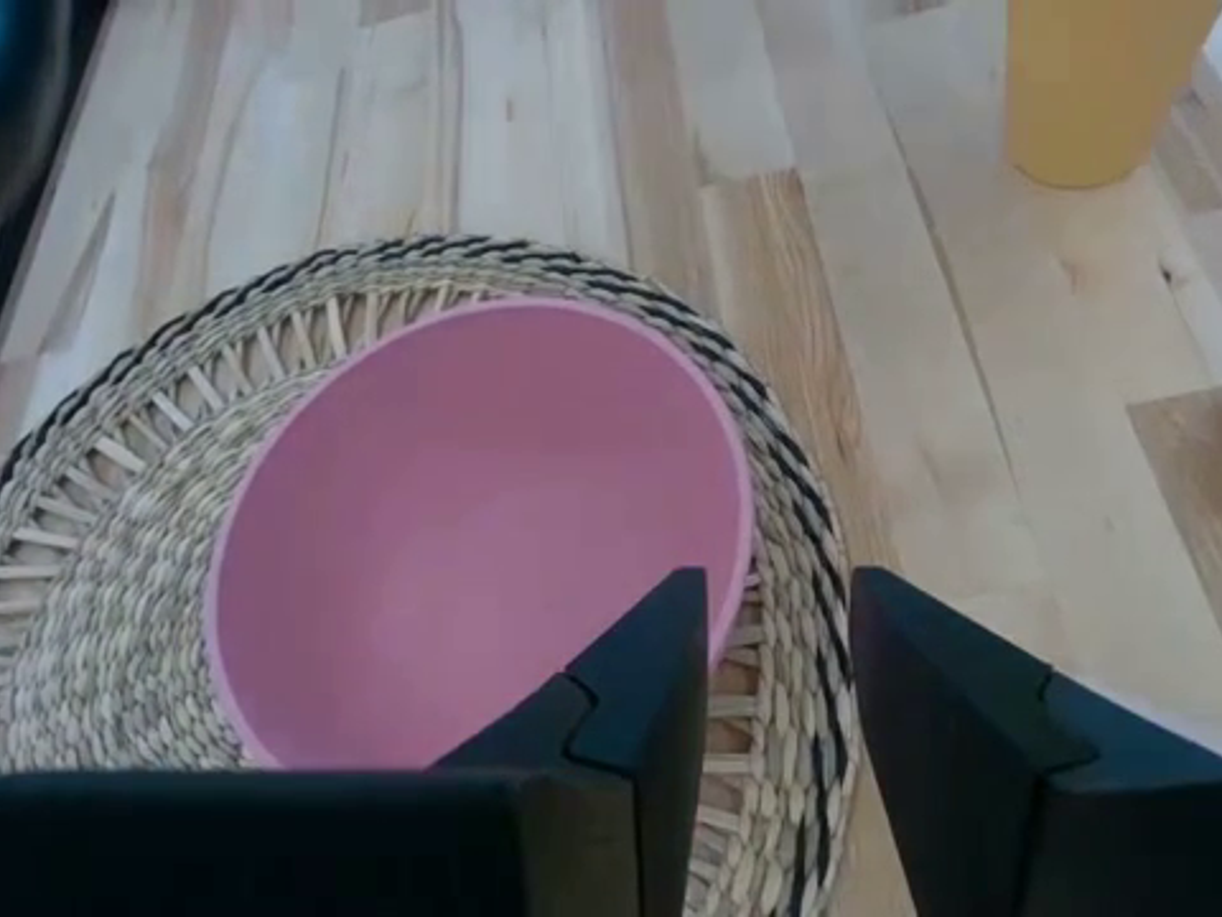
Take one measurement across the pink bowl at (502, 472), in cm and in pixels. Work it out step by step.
Actual size ≈ 15.1 cm
Opposite edges: (206, 624), (734, 429)
Size in the image = √((734 - 206)² + (624 - 429)²) = 563 px
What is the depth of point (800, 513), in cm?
28.1
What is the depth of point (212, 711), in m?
0.29
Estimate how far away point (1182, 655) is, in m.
0.24
